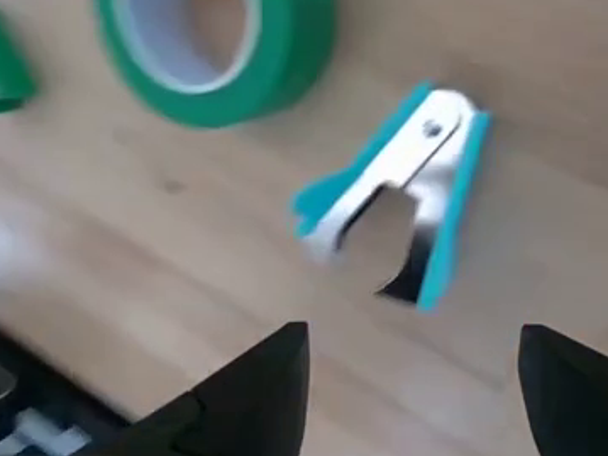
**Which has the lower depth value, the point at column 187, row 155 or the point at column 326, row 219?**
the point at column 326, row 219

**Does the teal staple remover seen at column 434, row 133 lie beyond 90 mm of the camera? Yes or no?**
yes

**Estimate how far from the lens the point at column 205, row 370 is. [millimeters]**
225 mm

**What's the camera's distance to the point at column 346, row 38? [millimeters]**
152 mm

